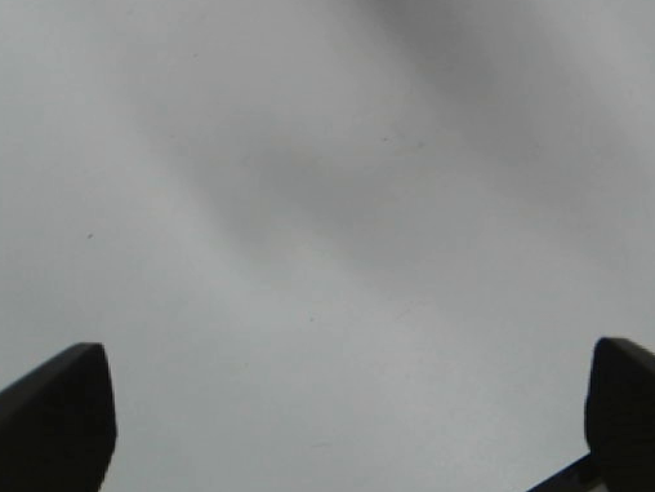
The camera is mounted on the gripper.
Question: Estimate the distance between the camera and the surface at (439, 205). Answer in centimetres.
Answer: 25.4

Question: Distance, the surface at (93, 412) to the surface at (315, 61), in centimetres?
Answer: 17.0

Question: How far back from the surface at (93, 412) is the surface at (187, 129) along the optical axis, in centimetres?
Answer: 14.3

Question: Which one is more in the foreground, the surface at (631, 89) or the surface at (321, 479)?
Answer: surface at (631, 89)

Question: Roughly how far is the surface at (321, 479) from the surface at (413, 249) in the actual scene, in centimetres?
Answer: 10.9

Question: Give me the depth of the surface at (413, 249). Answer in centimetres.
Answer: 25.9

Question: Compute the depth of the surface at (315, 61) in camera coordinates. Answer in centimetres.
Answer: 24.7

